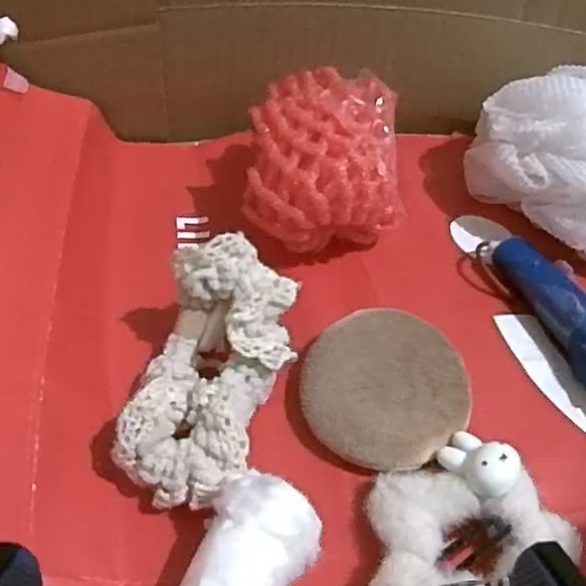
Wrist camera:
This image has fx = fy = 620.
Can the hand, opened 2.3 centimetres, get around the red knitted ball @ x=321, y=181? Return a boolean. false
